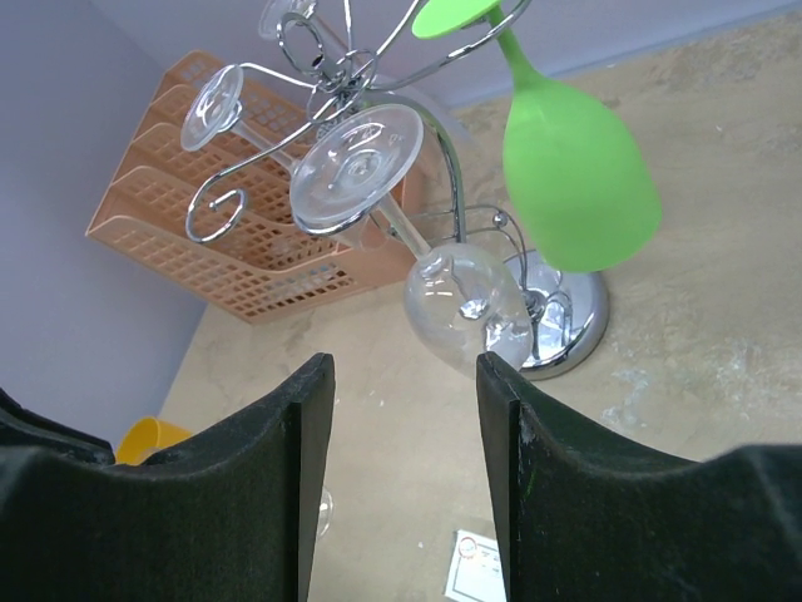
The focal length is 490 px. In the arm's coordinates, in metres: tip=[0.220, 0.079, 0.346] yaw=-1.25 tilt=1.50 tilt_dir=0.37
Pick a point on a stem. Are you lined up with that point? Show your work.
Stem: pixel (524, 75)
Going straight down, the gripper lands at: (651, 525)
Gap right in the picture ≈ 0.044 m, ignoring height (the point only appears left of the landing spot because of the viewpoint)
Gap up in the picture ≈ 0.171 m
Picture right, in the arm's axes = (cos(yaw), sin(yaw)) = (cos(-1.25), sin(-1.25)) = (0.315, -0.949)
Picture up, in the arm's axes = (-sin(yaw), cos(yaw)) = (0.949, 0.315)
Move = gap right * picture right + gap up * picture up = 0.044 * (0.315, -0.949) + 0.171 * (0.949, 0.315) = (0.176, 0.012) m
New position = tip + move = (0.220, 0.079) + (0.176, 0.012) = (0.396, 0.091) m
Distance to move = sqrt(0.176^2 + 0.012^2) = 0.176 m
Lined up (within 0.02 m)? 0.176 >= 0.02, so no
